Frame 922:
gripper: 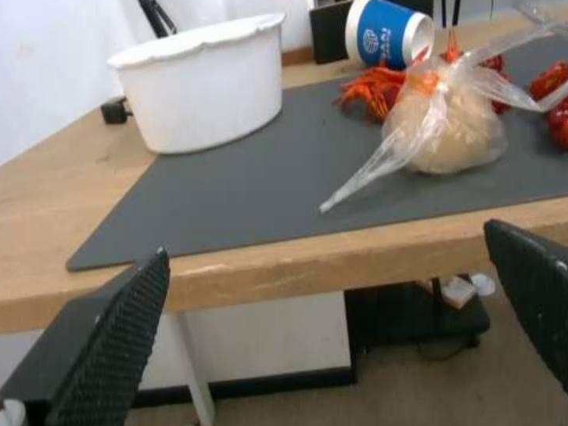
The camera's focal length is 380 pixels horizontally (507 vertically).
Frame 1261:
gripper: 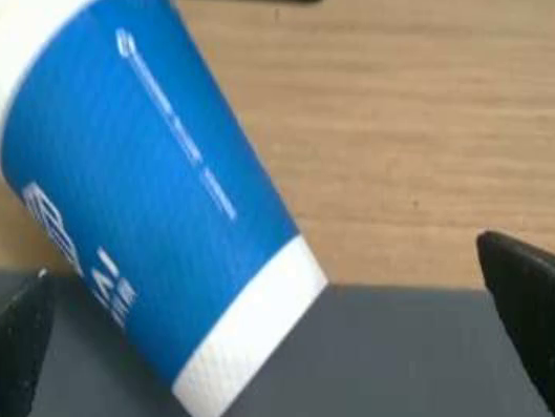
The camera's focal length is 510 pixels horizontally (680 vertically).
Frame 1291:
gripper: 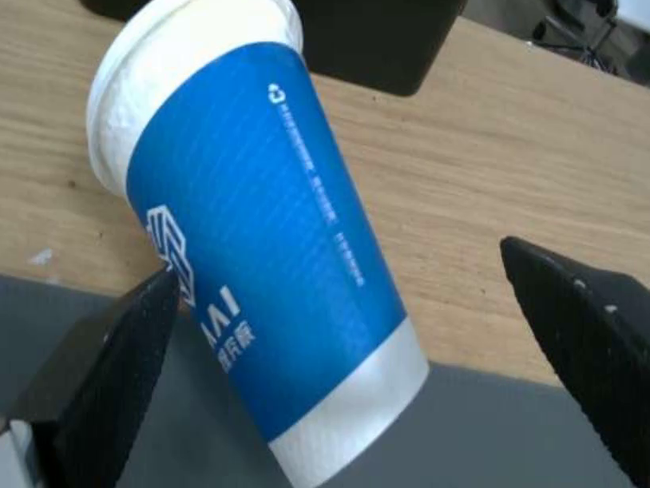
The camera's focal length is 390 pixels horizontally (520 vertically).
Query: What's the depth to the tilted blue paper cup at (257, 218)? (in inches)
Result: 4.7 inches
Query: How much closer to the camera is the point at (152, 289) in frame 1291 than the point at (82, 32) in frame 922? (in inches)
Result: 29.6 inches
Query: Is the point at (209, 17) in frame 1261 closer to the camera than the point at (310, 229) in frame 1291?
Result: no
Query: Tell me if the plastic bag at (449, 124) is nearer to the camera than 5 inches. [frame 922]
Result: no
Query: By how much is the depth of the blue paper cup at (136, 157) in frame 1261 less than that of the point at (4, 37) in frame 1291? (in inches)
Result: 2.1 inches
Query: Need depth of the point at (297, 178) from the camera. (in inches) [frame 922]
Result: 13.3 inches
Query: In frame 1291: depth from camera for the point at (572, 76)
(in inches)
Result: 15.1 inches
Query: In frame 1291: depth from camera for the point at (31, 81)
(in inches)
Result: 7.9 inches
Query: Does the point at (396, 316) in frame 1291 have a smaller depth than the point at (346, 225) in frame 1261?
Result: yes
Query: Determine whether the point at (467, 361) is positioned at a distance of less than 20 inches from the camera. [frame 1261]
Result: yes
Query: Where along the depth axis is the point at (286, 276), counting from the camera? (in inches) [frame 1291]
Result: 4.7 inches
